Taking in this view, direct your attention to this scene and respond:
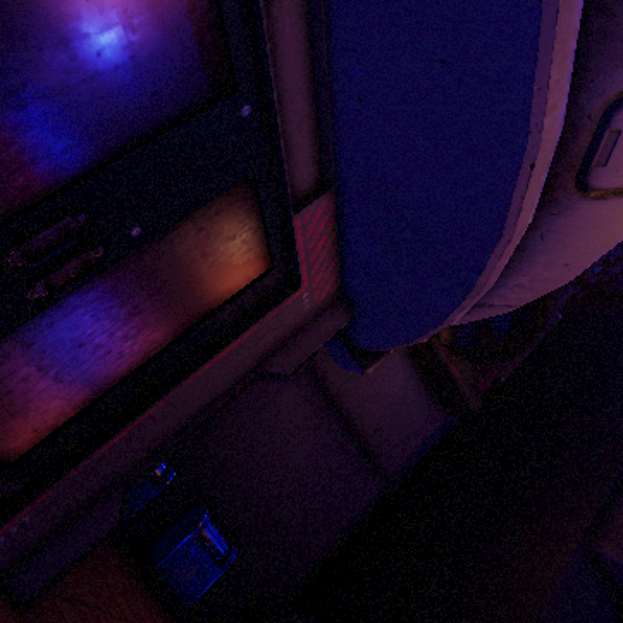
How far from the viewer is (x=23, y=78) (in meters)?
1.90

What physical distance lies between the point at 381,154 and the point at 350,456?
8.77m

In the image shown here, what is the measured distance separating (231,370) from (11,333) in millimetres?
1663

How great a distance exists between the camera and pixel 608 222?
3.03 metres

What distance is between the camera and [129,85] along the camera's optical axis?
2.20 metres

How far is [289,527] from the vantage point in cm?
1041

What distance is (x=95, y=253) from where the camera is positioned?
255 centimetres

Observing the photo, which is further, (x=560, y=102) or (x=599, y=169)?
(x=599, y=169)

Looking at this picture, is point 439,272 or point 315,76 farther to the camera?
point 439,272

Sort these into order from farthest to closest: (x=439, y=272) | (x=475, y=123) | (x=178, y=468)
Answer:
(x=178, y=468), (x=439, y=272), (x=475, y=123)

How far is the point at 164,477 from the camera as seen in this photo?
8322 millimetres

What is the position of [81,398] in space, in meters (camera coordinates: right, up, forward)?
(-1.32, -0.48, 3.21)

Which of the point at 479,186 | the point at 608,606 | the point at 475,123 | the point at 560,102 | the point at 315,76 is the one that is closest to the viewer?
the point at 560,102

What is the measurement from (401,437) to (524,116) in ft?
32.6

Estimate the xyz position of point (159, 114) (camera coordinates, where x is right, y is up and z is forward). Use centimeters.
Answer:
(-69, 90, 239)

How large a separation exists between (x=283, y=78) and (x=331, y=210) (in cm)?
111

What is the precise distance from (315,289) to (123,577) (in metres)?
4.85

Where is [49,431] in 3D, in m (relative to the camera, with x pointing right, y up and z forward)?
(-1.48, -0.65, 3.18)

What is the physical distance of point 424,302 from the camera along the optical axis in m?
3.58

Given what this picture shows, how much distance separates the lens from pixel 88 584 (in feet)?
17.6

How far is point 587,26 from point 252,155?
167 cm

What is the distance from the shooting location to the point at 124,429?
137 inches
